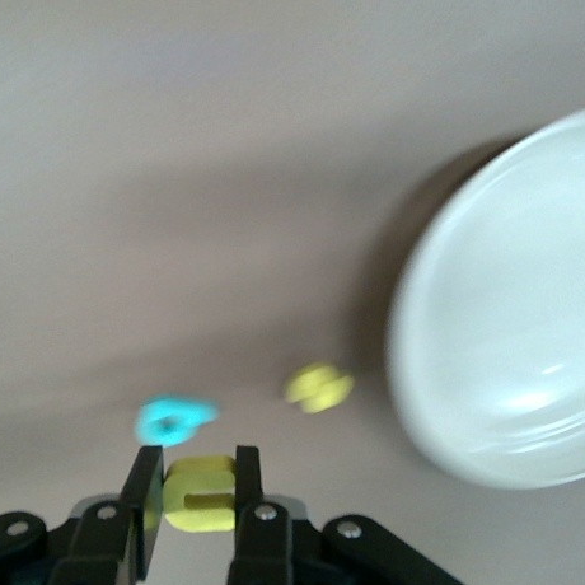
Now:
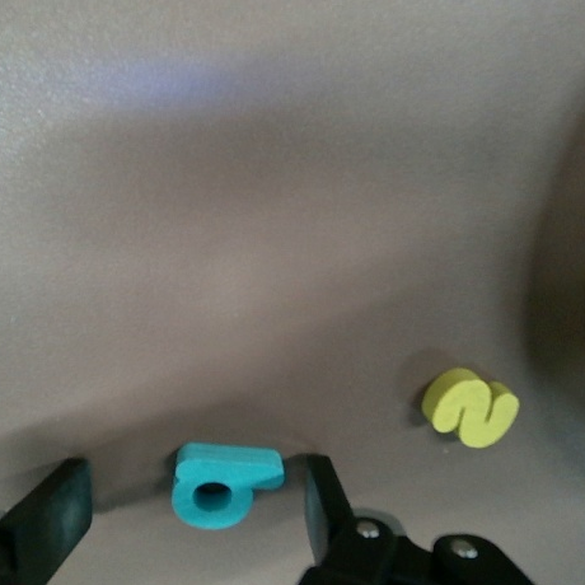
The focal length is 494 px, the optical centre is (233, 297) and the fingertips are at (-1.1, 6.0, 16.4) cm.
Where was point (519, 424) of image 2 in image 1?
[340, 400]
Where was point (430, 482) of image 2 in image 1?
[287, 433]
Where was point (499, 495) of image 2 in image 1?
[326, 444]
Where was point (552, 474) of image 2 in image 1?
[354, 430]
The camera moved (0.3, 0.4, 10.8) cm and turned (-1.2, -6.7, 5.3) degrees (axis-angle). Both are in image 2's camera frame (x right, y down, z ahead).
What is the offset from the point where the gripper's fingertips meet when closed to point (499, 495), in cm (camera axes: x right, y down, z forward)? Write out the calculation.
In image 1: (326, 444)
Lens distortion: small
Corrected for the turn = (326, 444) rotated by (1.2, 6.7, -5.3) degrees = (400, 425)
Parallax in x = 400 - 499 = -99 px
Pixels from centre = 400 - 233 = 167 px
Depth = (focal length * move right - pixels from centre * move ahead) / parallax = (494 * 0.3 - 167 * 10.8) / (-99) = (148.2 - 1803.6) / (-99) = -1655.4 / (-99) = 16.7 cm
Right of the camera ~ 9.1 cm
Down from the camera ~ 6.8 cm
Offset = (right, down, depth) - fingertips = (9.1, 6.8, 16.7) - (-1.1, 6.0, 16.4) = (10.2, 0.8, 0.3) cm
Between the fingers? no
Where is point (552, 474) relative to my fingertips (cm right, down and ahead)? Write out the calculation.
In image 1: (354, 430)
Lens distortion: small
Corrected for the turn = (354, 430) rotated by (1.2, 6.7, -5.3) degrees = (428, 409)
Parallax in x = 428 - 552 = -124 px
Pixels from centre = 428 - 233 = 195 px
Depth = (focal length * move right - pixels from centre * move ahead) / parallax = (494 * 0.3 - 195 * 10.8) / (-124) = (148.2 - 2106) / (-124) = -1957.8 / (-124) = 15.8 cm
Right of the camera ~ 10.4 cm
Down from the camera ~ 5.8 cm
Offset = (right, down, depth) - fingertips = (10.4, 5.8, 15.8) - (-1.1, 6.0, 16.4) = (11.5, -0.2, -0.6) cm
Between the fingers? no
